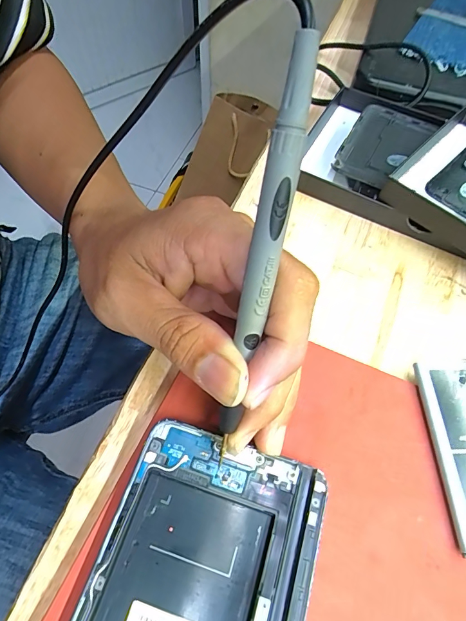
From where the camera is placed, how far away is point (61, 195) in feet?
0.714

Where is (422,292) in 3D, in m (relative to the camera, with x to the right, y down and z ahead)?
(0.110, -0.010, 0.224)

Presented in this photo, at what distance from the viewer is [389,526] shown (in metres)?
0.156

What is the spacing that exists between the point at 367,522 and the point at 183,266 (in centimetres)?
12.6

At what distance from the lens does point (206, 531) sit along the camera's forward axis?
0.491ft

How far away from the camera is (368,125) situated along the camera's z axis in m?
0.268

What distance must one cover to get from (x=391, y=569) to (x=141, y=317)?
0.136m

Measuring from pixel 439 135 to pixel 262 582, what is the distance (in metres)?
0.274

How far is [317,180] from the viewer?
0.242 meters

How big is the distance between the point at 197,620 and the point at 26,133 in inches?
10.99

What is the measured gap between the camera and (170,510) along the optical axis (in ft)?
0.502

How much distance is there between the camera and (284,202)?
107 mm

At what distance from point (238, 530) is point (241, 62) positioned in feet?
3.014

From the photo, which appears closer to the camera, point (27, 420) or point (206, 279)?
point (206, 279)

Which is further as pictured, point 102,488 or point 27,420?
point 27,420

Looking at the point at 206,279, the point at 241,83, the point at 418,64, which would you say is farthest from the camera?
the point at 241,83

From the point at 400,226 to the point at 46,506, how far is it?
333mm

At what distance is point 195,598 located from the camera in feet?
0.457

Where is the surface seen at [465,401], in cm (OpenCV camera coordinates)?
(10.5, 4.1, 17.4)

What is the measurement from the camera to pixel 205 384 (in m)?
0.131

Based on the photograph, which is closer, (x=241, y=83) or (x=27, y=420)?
(x=27, y=420)

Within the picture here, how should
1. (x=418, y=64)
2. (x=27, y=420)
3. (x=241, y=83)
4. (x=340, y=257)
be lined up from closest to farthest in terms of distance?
(x=340, y=257) → (x=418, y=64) → (x=27, y=420) → (x=241, y=83)

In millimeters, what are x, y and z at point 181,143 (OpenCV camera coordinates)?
(-172, -555, 1274)
